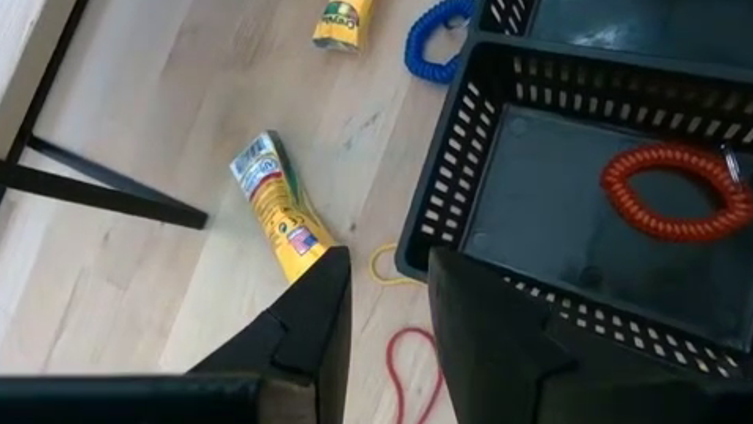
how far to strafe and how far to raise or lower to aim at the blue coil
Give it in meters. 0.042 to the right; 0.030 up
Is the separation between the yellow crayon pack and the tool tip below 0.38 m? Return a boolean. true
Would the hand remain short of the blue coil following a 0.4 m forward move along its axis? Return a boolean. false
